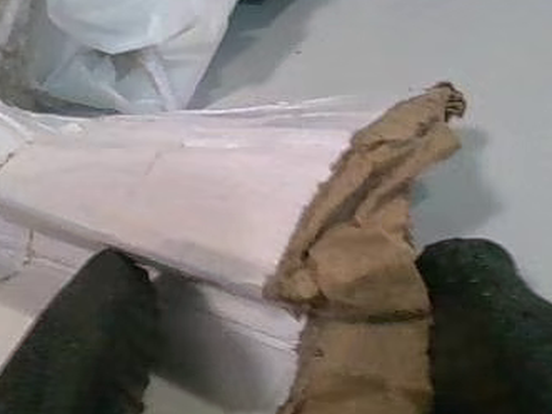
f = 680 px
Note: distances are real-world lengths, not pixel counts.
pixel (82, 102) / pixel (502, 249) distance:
112 mm
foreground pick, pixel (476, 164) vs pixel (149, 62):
pixel (476, 164)
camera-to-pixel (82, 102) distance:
170 mm
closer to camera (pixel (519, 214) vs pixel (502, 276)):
pixel (502, 276)
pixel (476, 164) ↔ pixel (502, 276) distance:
40 mm
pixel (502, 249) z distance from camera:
102 mm
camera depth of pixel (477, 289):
87 mm
